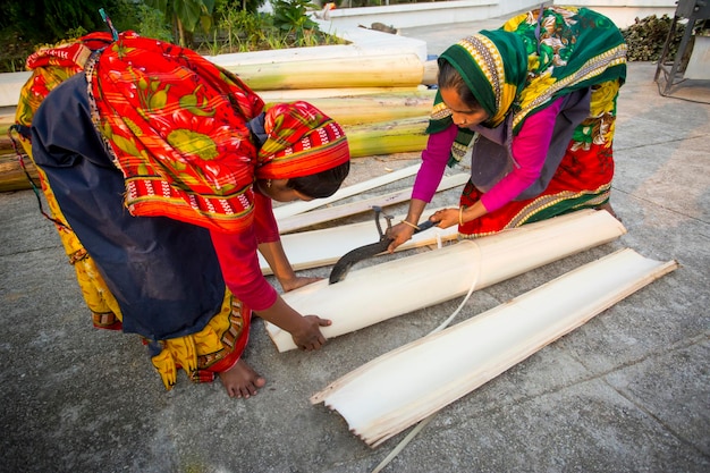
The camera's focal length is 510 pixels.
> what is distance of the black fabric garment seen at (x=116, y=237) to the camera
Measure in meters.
approximately 1.54m
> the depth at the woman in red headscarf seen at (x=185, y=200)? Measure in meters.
approximately 1.38m
